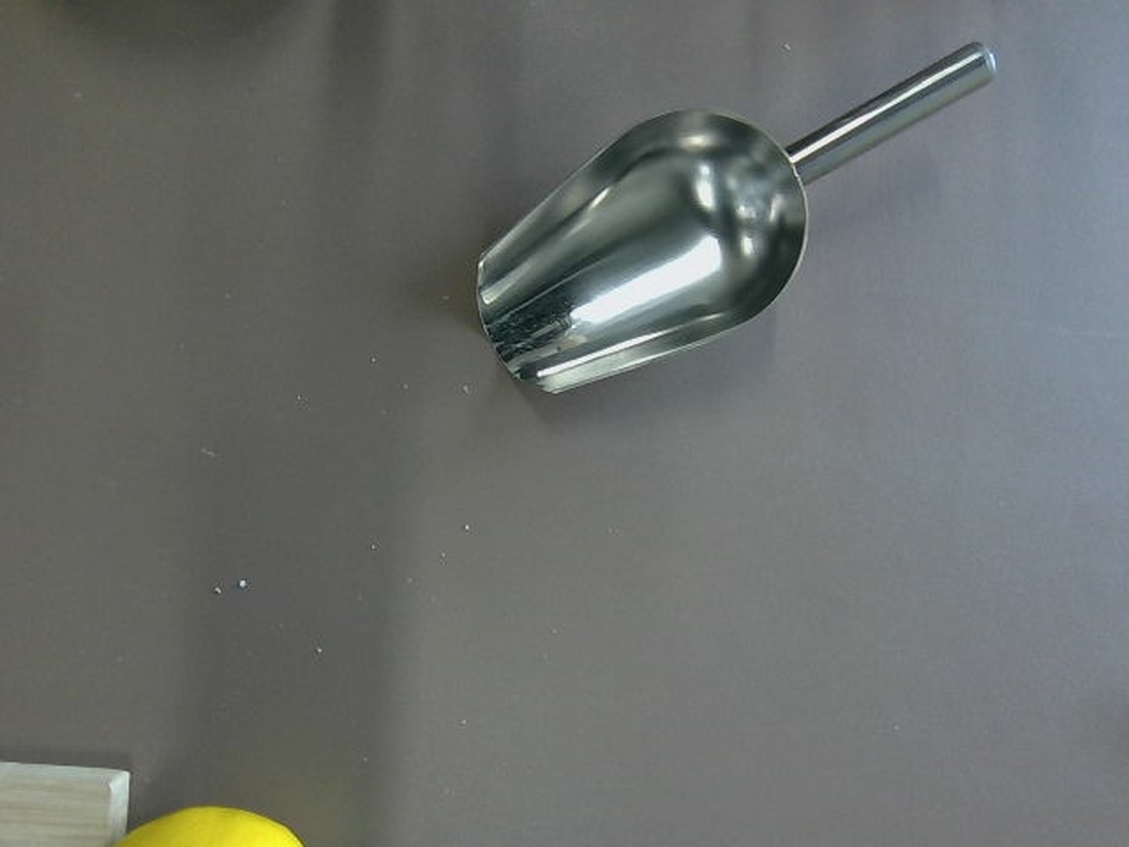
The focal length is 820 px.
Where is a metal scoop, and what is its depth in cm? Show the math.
Location: (644, 246)
Endpoints: (677, 112), (795, 273)
Apparent span = sqrt((795 - 677)^2 + (273 - 112)^2) = 200 px
Real span ≈ 8.5 cm
Distance = focal length * real span / apparent span = 820 * 8.5 / 200 = 34.9 cm
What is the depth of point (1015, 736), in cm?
38.1
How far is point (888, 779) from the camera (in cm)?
37.6
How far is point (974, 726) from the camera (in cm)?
38.0
